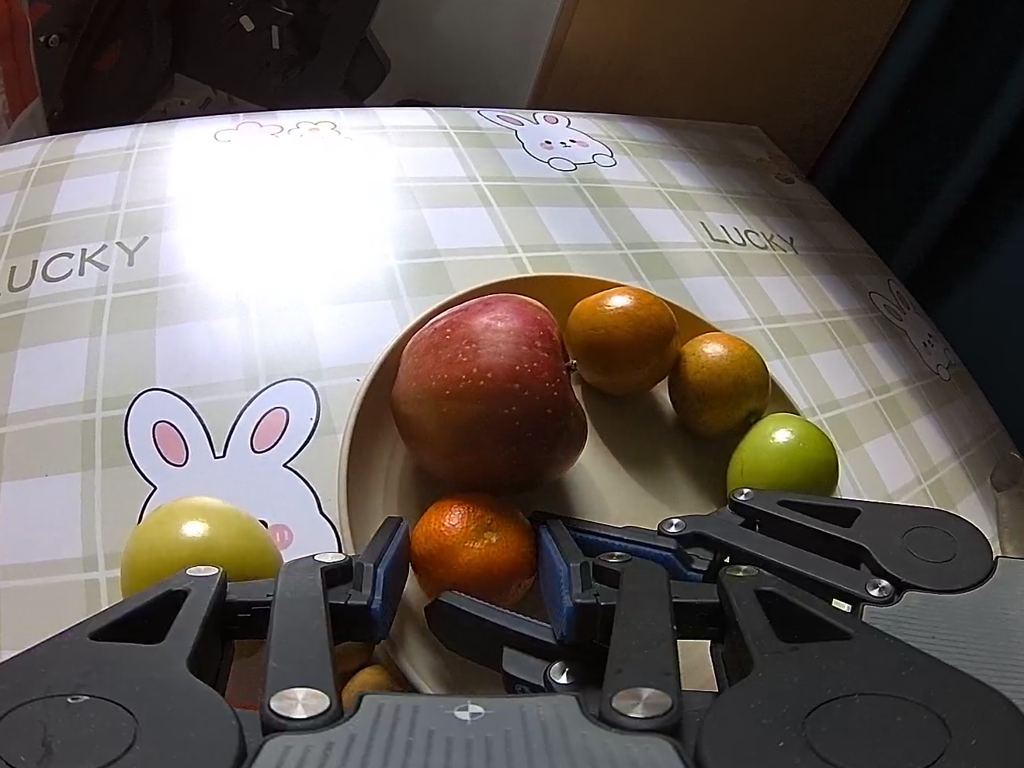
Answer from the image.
1. Would moving the green fruit at pixel [782, 453] a bit to the left, as the camera sees it, bring it sideways closer to the red apple?
[A] no
[B] yes
B
2. To carry something from the red apple over to the green fruit at pixel [782, 453], which direction in the camera image does the arm travel, right or left?
[A] right
[B] left
A
